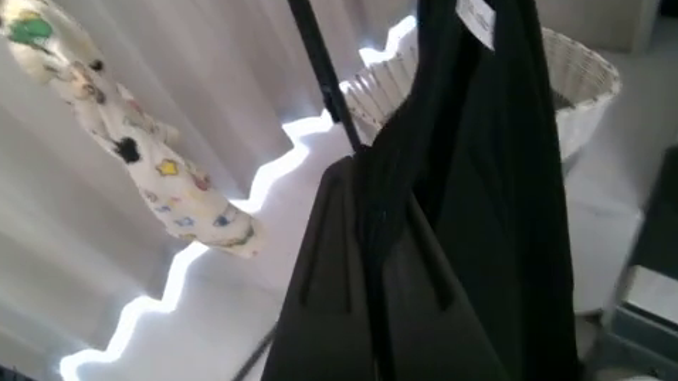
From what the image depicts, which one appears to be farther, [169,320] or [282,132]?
[282,132]

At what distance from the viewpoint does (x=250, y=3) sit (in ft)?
4.208

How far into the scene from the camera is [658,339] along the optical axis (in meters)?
0.516

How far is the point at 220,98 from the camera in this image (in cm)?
134.6

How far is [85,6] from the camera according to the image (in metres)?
0.983

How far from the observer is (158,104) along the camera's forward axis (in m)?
1.207

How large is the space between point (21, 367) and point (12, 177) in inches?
20.75

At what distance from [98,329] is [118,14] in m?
0.876

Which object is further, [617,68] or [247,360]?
[617,68]

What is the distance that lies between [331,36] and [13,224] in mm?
1079

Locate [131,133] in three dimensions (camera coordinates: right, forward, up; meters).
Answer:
(-0.281, 0.608, 0.077)

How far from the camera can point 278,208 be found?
4.701 ft

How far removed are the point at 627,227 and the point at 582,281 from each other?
19.3cm

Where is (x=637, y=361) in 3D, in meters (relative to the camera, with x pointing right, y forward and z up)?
(0.322, 0.512, -0.185)

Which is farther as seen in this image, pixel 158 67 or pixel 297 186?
pixel 297 186

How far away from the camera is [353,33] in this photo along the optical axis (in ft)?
5.333

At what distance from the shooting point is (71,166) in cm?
109.9

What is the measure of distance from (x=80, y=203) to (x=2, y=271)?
0.756 feet

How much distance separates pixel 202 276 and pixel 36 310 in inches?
16.89

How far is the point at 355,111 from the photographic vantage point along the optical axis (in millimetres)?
997

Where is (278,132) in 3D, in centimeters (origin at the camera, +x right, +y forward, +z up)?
(-20.8, 157.1, 19.9)
